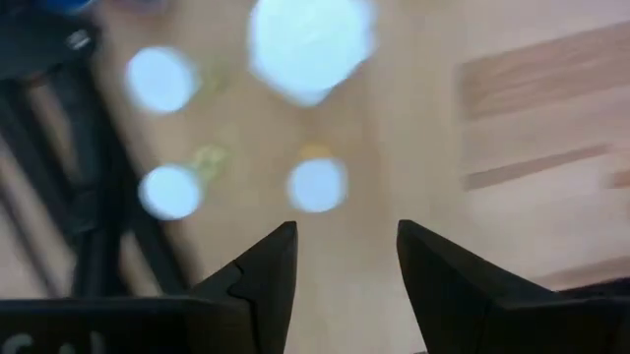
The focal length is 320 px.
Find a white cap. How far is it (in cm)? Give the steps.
Position in the image: (169, 188)
Endpoints: (158, 167), (183, 216)
Size in pixels = sqrt((183 - 158)**2 + (216 - 167)**2) = 55 px
Physical size ~ 2.6 cm
Depth = focal length * physical size / size in pixels = 320 * 2.6 / 55 = 15.1 cm
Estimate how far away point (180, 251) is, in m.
0.277
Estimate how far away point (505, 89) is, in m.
0.240
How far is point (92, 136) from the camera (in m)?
0.216
